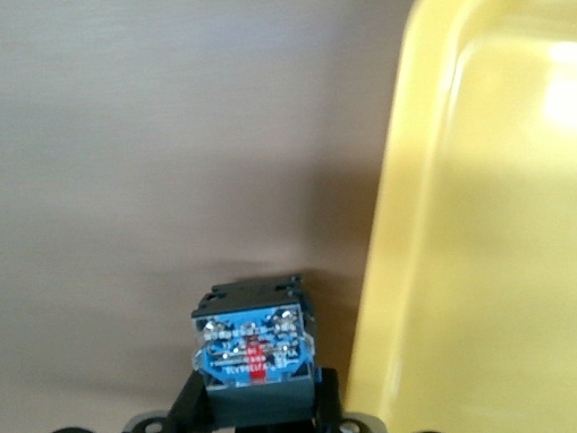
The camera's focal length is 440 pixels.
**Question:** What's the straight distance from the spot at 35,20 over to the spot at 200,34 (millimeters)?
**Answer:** About 56 millimeters

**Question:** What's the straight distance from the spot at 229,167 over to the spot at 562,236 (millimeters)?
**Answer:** About 125 millimeters

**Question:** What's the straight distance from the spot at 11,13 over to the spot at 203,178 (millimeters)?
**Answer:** About 83 millimeters

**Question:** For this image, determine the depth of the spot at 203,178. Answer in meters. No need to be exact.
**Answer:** About 0.16 meters

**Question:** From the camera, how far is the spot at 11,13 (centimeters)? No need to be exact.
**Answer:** About 15 centimeters

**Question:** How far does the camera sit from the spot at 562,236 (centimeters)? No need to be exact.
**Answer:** About 16 centimeters

